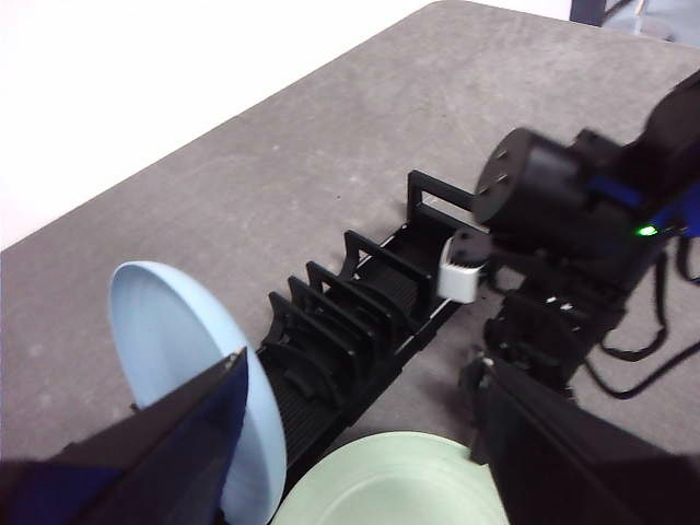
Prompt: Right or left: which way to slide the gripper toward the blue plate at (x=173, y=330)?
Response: left

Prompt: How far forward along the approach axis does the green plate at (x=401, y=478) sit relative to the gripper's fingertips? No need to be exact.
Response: 19 cm

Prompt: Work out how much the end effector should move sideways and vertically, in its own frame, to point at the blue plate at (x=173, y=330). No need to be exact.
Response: 14 cm to the left, then 11 cm down

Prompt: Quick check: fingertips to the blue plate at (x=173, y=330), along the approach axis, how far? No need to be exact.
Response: 22 cm

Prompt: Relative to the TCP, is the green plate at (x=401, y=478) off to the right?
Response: yep

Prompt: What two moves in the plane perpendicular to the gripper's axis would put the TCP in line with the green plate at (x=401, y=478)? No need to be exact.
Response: 3 cm to the right, then 22 cm down

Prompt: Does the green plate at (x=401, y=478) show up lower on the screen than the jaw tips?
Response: yep

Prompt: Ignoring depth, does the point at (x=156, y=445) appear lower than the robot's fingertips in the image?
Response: yep

